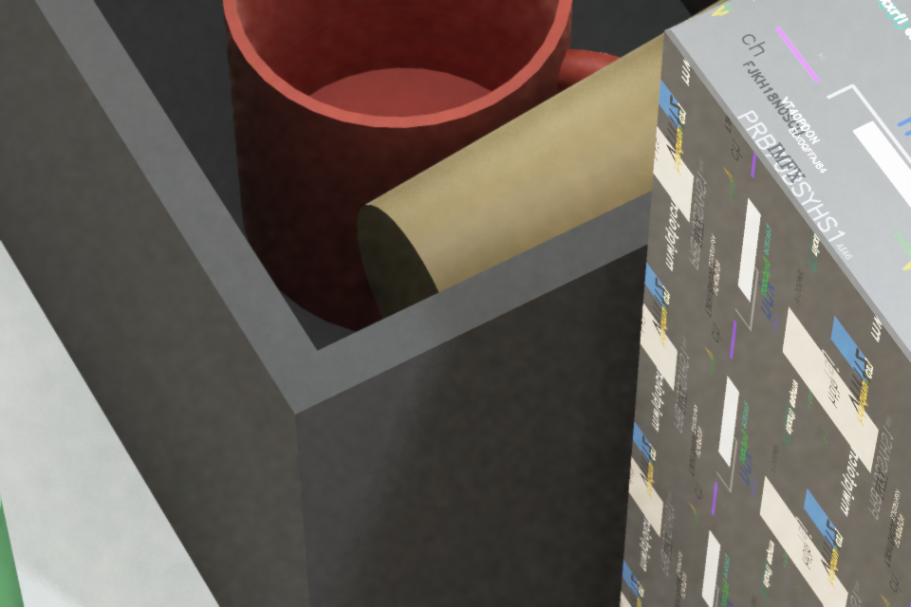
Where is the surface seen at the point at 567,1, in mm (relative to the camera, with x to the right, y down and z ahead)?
(26, -71, 885)

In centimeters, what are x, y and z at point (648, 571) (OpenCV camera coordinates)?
(4.1, 5.7, 80.6)

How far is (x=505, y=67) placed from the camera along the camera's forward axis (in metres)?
0.965

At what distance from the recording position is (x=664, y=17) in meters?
0.996

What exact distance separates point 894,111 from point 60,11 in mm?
218

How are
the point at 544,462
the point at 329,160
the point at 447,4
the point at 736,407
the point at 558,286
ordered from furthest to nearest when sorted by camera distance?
the point at 447,4 > the point at 329,160 > the point at 544,462 > the point at 558,286 > the point at 736,407

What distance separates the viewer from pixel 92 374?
92.6 centimetres

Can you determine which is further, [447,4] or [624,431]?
[447,4]

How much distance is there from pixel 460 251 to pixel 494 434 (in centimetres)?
4.8

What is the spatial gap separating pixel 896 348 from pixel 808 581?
0.338 feet

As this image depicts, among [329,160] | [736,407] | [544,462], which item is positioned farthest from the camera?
[329,160]

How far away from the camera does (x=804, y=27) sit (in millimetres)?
653

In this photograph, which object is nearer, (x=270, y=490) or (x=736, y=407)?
(x=736, y=407)

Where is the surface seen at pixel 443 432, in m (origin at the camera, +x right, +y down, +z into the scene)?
(-0.002, 0.027, 0.778)

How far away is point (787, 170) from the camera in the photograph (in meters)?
0.637

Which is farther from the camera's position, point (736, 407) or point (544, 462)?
point (544, 462)

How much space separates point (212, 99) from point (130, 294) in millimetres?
154

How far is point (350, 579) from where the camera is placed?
2.654ft

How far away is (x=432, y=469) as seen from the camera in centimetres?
78.8

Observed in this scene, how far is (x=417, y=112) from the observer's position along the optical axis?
975 mm

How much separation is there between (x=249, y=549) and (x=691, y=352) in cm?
16.2

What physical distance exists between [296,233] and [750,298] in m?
0.263

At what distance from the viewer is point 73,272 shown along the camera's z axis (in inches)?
35.02
